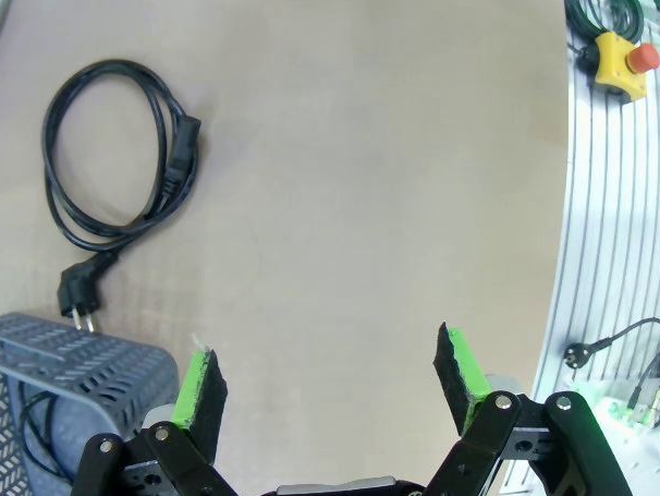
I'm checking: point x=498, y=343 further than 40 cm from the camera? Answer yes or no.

no

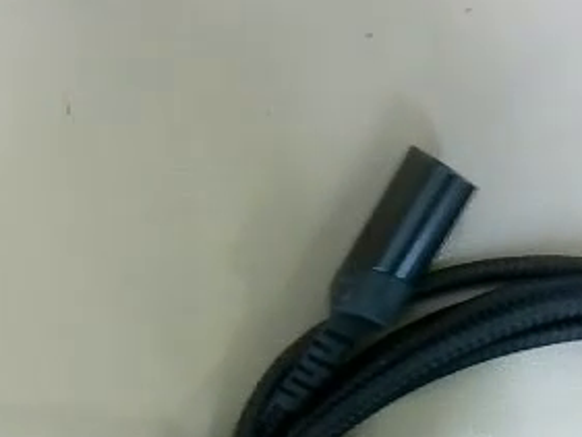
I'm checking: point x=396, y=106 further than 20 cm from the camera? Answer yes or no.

no

